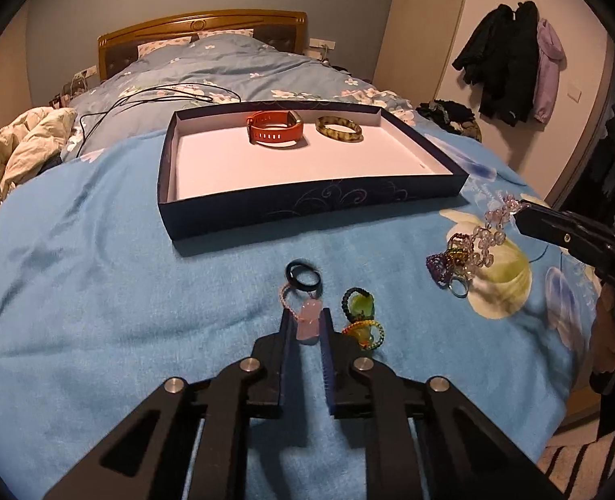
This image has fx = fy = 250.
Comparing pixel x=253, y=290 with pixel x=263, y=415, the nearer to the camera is pixel x=263, y=415.
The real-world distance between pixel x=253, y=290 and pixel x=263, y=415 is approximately 80 millimetres.
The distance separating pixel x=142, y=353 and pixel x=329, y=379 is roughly 96 millimetres.
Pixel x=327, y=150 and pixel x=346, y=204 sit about 99 millimetres from each other.
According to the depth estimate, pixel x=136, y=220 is 157 millimetres from the camera.
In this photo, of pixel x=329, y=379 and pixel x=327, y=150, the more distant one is pixel x=327, y=150.
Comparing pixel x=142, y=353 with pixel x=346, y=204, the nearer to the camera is pixel x=142, y=353.
